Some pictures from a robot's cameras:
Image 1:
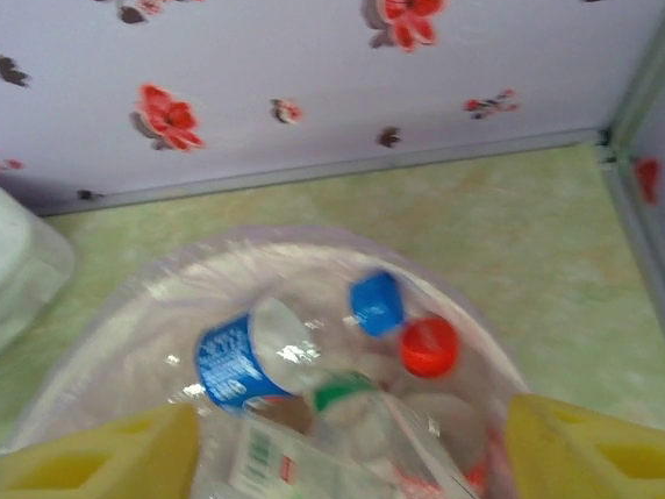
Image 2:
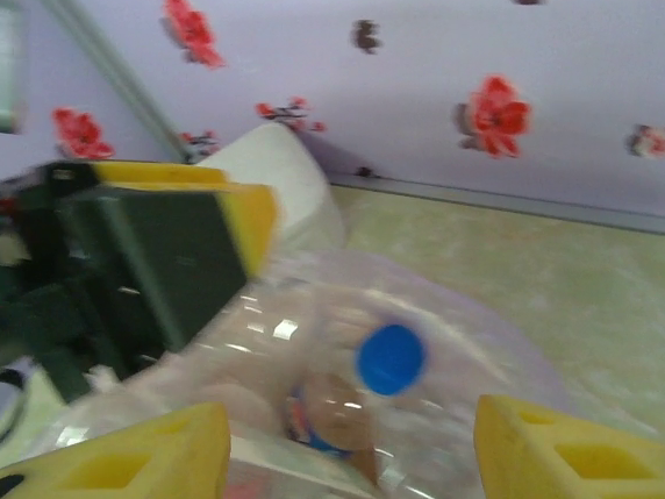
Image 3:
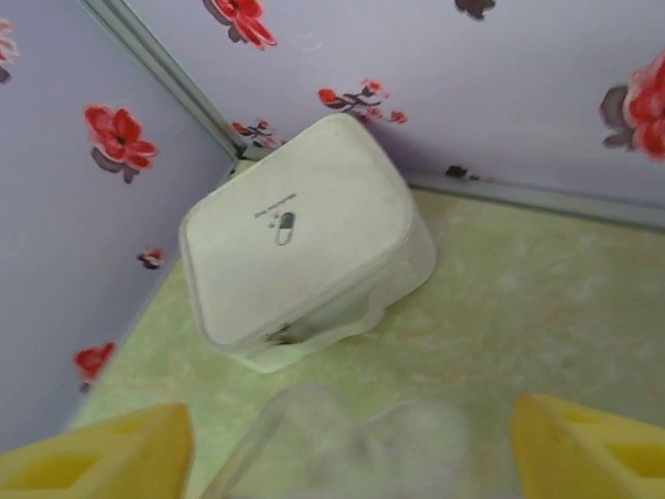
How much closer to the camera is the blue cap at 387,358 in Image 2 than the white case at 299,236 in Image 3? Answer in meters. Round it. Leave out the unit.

0.26

